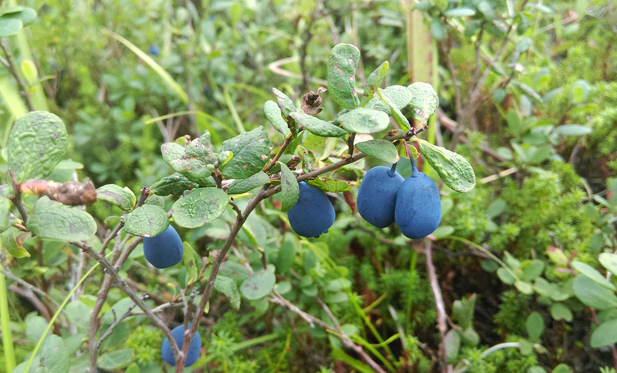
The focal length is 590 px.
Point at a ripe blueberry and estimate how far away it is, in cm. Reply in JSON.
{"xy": [417, 206], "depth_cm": 12.0}
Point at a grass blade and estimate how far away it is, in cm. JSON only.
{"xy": [151, 65], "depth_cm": 29.6}
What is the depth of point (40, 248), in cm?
19.1
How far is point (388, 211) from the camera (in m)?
0.126
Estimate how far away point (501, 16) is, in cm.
22.5
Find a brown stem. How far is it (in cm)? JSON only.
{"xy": [130, 293], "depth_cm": 13.2}
